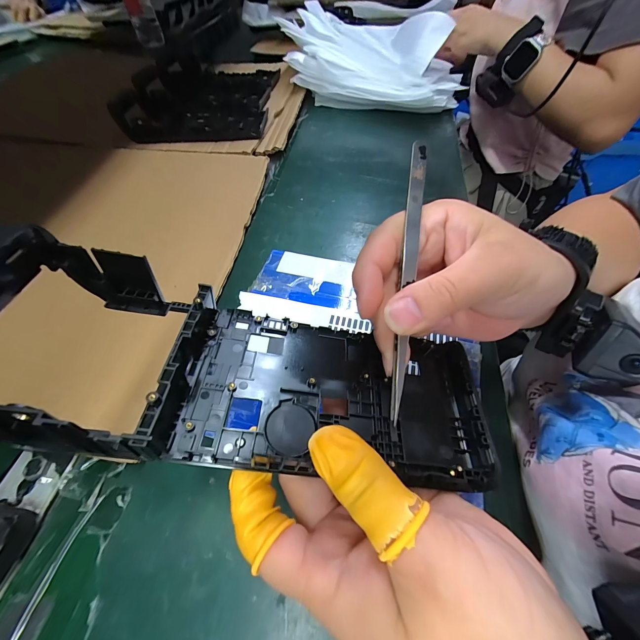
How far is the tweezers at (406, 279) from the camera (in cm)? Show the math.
Opposite edges: (419, 141), (394, 426)
Actual size across the line of sight ≈ 13.7 cm
Size in the image = √((419 − 394)² + (426 − 141)²) = 286 px
Focal length ≈ 290 px
Distance from the camera = focal length × actual size / size in the image = 290 × 13.7 / 286 = 13.9 cm
